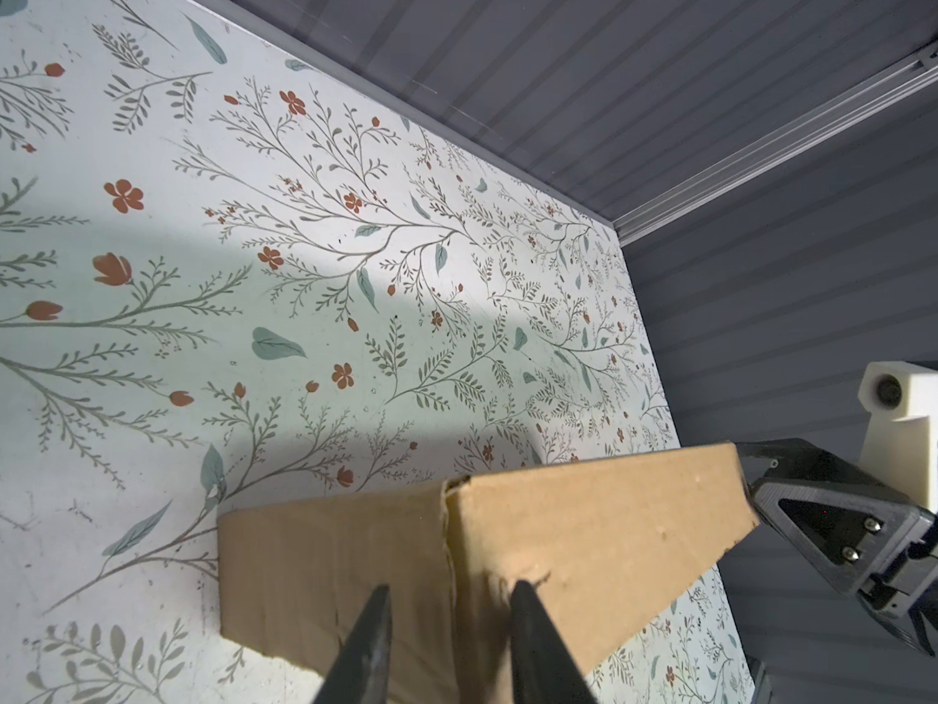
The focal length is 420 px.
(1) Under 51 mm from my fingertips to the cardboard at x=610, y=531?
Solution: no
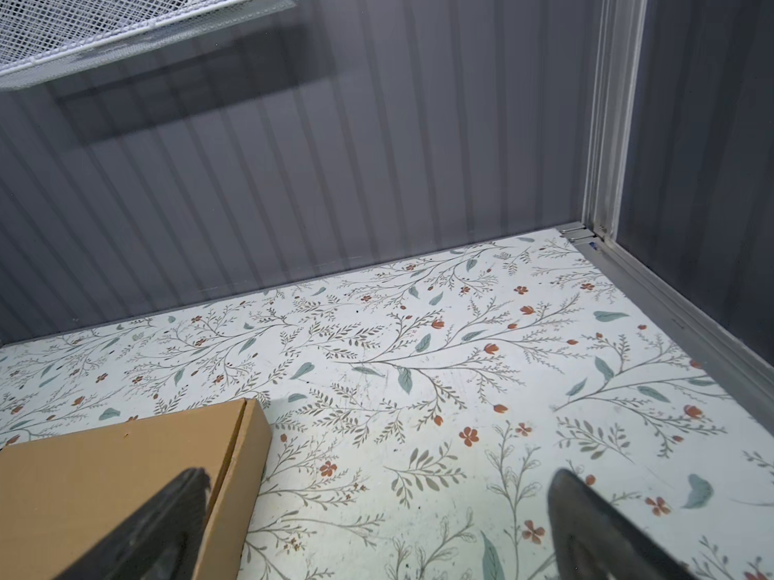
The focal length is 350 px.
(2) Under 140 mm from my fingertips to the box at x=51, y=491?
Solution: no
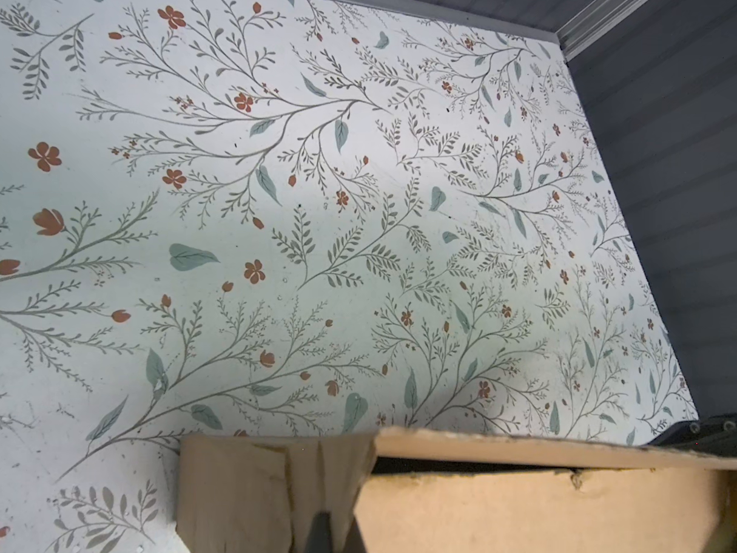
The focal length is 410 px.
(3) Under 200 mm from my fingertips to the cardboard at x=576, y=523?
Solution: yes
